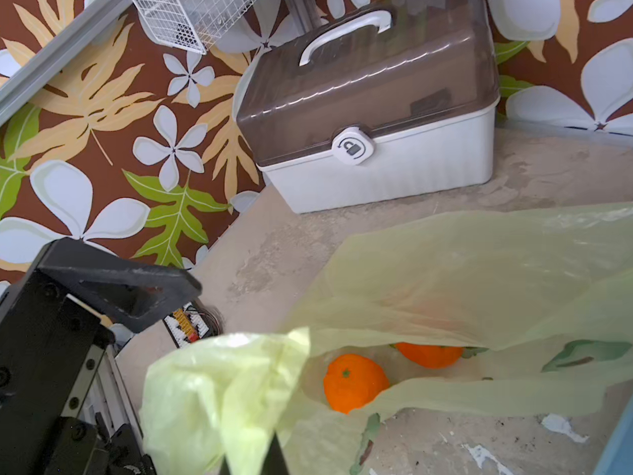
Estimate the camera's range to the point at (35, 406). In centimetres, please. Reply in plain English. Approximately 13.2 centimeters.
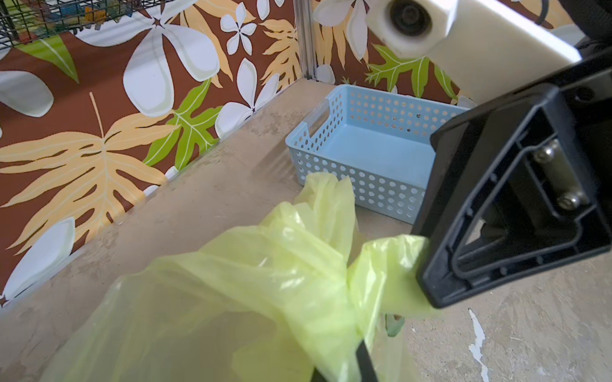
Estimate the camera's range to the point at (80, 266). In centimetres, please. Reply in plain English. Approximately 46.1 centimeters.
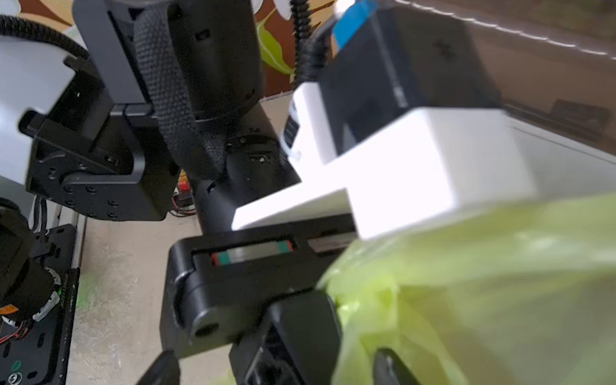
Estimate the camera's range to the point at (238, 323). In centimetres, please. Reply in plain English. Approximately 12.2 centimeters.
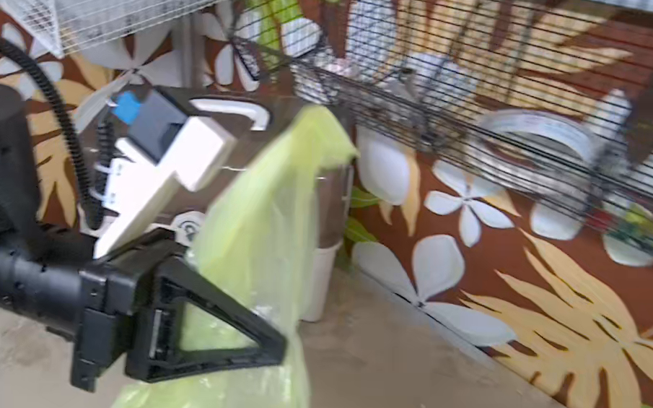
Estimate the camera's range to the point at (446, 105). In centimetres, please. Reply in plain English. Approximately 58.2 centimeters.
